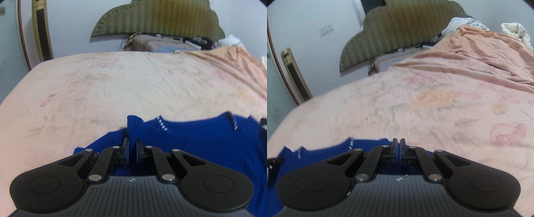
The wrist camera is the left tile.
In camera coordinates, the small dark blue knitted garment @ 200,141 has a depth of 18.6 cm.
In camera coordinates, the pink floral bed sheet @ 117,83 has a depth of 30.9 cm.
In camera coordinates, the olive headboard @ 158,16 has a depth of 103.6 cm.
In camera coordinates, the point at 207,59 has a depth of 50.4 cm.
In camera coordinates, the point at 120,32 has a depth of 106.8 cm.
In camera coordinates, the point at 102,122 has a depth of 21.4 cm.
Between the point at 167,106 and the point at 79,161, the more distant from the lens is the point at 167,106.
